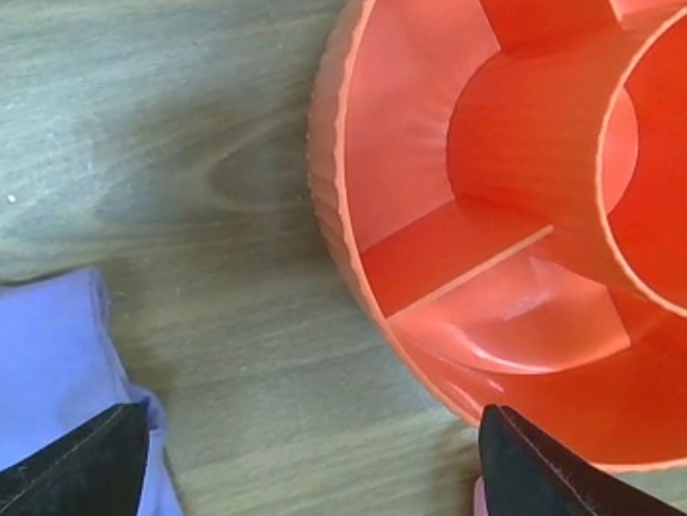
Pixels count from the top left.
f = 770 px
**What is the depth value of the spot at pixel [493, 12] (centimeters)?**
22.1

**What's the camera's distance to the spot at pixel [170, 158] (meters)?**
0.239

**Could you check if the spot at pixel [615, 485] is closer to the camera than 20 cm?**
yes

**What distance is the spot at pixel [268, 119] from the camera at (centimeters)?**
24.4

